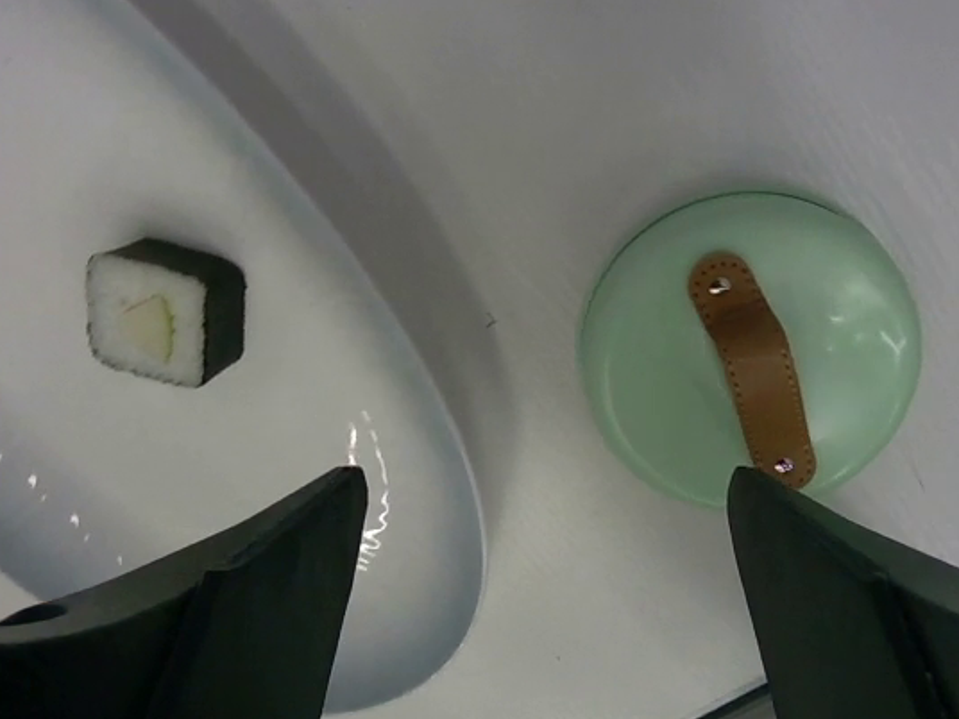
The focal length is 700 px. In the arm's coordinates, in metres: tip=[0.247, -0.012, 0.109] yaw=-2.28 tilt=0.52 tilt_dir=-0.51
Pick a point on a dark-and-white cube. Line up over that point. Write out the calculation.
Dark-and-white cube: at (167, 312)
Spot straight below the gripper: (578, 359)
Gap right in the picture ≈ -0.128 m
Gap up in the picture ≈ 0.019 m
Picture right, in the arm's axes = (cos(yaw), sin(yaw)) = (cos(-2.28), sin(-2.28)) = (-0.651, -0.759)
Picture up, in the arm's axes = (-sin(yaw), cos(yaw)) = (0.759, -0.651)
Move = gap right × picture right + gap up × picture up = -0.128 × (-0.651, -0.759) + 0.019 × (0.759, -0.651) = (0.098, 0.085) m
Goal = tip + move = (0.247, -0.012) + (0.098, 0.085) = (0.345, 0.073) m
Length of the move = √(0.098² + 0.085²) = 0.130 m
Lined up already (within 0.02 m)? 0.130 ≥ 0.02, so no
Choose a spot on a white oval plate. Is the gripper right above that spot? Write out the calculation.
White oval plate: at (442, 494)
Spot straight below the gripper: (578, 359)
Gap right in the picture ≈ -0.047 m
Gap up in the picture ≈ -0.050 m
Picture right, in the arm's axes = (cos(yaw), sin(yaw)) = (cos(-2.28), sin(-2.28)) = (-0.651, -0.759)
Picture up, in the arm's axes = (-sin(yaw), cos(yaw)) = (0.759, -0.651)
Move = gap right × picture right + gap up × picture up = -0.047 × (-0.651, -0.759) + (-0.050) × (0.759, -0.651) = (-0.007, 0.068) m
Goal = tip + move = (0.247, -0.012) + (-0.007, 0.068) = (0.240, 0.056) m
Length of the move = √((-0.007)² + 0.068²) = 0.068 m
Lined up (within 0.02 m)? 0.068 ≥ 0.02, so no
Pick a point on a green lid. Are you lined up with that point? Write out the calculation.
Green lid: at (752, 342)
Spot straight below the gripper: (578, 359)
Gap right in the picture ≈ 0.051 m
Gap up in the picture ≈ 0.015 m
Picture right, in the arm's axes = (cos(yaw), sin(yaw)) = (cos(-2.28), sin(-2.28)) = (-0.651, -0.759)
Picture up, in the arm's axes = (-sin(yaw), cos(yaw)) = (0.759, -0.651)
Move = gap right × picture right + gap up × picture up = 0.051 × (-0.651, -0.759) + 0.015 × (0.759, -0.651) = (-0.022, -0.048) m
Goal = tip + move = (0.247, -0.012) + (-0.022, -0.048) = (0.225, -0.060) m
Length of the move = √((-0.022)² + (-0.048)²) = 0.053 m
Lined up (within 0.02 m)? 0.053 ≥ 0.02, so no
